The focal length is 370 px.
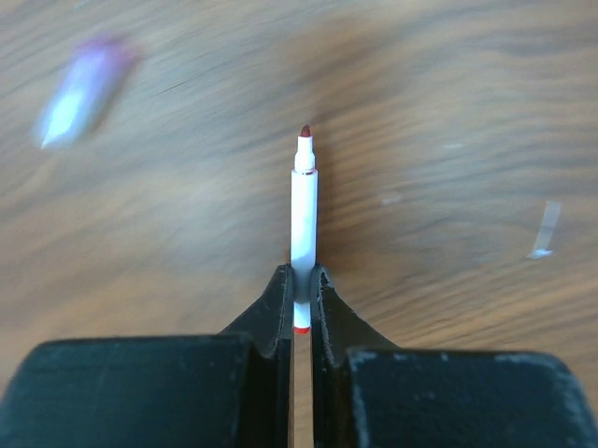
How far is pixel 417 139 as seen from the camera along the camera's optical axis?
131 mm

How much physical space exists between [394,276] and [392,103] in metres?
0.071

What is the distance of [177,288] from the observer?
0.170 metres

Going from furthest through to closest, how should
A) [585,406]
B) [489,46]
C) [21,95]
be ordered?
1. [21,95]
2. [489,46]
3. [585,406]

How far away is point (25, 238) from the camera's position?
0.166 m

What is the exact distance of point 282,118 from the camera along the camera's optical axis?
0.132m

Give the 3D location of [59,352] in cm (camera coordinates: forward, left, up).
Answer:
(3.4, 2.3, -1.1)

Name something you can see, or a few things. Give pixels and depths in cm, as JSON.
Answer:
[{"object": "red pen", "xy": [304, 210], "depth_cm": 11.7}]

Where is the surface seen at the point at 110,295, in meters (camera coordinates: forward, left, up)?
(0.176, 0.094, -0.032)

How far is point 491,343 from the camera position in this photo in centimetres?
16.8

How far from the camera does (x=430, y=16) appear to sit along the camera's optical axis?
0.375 feet

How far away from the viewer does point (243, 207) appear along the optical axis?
149 millimetres

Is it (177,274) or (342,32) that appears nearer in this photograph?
(342,32)

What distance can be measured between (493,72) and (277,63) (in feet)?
0.236

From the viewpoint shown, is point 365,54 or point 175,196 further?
point 175,196

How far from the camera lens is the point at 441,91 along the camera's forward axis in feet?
0.405

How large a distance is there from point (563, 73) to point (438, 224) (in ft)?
0.210

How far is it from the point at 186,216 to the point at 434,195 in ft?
0.328
